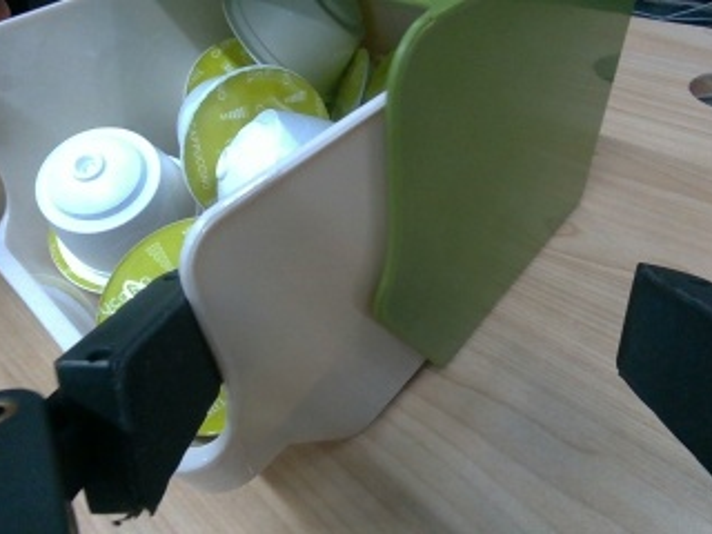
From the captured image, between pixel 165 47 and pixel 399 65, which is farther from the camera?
pixel 165 47

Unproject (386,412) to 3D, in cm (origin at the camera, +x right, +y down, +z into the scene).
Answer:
(1.1, 5.2, 17.2)

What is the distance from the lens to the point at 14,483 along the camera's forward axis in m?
0.048

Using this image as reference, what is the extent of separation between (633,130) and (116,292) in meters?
0.274

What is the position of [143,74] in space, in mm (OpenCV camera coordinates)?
(-78, -71, 181)

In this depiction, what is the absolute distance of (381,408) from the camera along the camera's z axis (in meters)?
0.166

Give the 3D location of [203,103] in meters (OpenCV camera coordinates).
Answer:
(-0.049, -0.053, 0.159)

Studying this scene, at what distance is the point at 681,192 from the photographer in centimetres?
22.9

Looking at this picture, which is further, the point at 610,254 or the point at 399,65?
the point at 610,254

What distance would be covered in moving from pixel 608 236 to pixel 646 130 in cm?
9.6

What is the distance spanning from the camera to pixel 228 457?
100 millimetres

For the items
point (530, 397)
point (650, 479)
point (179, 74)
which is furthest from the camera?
point (179, 74)

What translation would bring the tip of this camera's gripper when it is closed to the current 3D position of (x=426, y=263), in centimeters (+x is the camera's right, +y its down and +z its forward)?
(0.5, -0.7, 1.6)

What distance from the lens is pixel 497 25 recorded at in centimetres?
10.3

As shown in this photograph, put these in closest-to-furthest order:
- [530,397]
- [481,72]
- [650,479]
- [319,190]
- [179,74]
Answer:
[319,190], [481,72], [650,479], [530,397], [179,74]

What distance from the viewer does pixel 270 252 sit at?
80 mm

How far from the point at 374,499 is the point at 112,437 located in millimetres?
111

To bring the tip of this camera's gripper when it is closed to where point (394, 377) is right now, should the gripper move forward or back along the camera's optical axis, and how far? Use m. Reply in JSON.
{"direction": "forward", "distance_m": 0.049}

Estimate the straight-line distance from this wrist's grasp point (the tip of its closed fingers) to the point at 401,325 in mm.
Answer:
22

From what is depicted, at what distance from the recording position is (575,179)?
205mm

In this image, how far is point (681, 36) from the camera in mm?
335

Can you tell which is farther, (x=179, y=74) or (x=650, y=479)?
(x=179, y=74)

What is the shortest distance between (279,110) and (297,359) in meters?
0.089

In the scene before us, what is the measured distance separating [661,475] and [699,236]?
0.379 feet

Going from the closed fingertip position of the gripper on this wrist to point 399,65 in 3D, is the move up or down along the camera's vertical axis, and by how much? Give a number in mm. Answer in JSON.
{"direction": "up", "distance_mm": 42}

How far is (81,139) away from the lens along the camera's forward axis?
161 millimetres

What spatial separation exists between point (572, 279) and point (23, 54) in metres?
0.214
